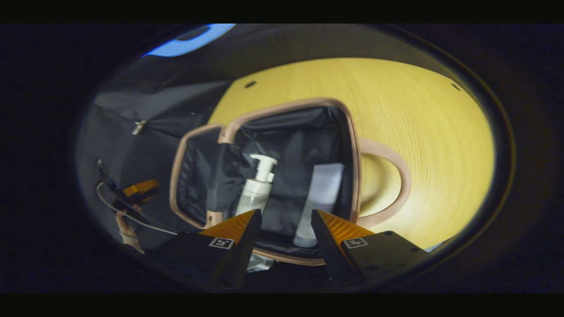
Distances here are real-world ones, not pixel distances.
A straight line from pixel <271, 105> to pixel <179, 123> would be 62.1 cm long.
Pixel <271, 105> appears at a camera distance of 34.4 cm.
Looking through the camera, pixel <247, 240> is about 9.8 cm away.
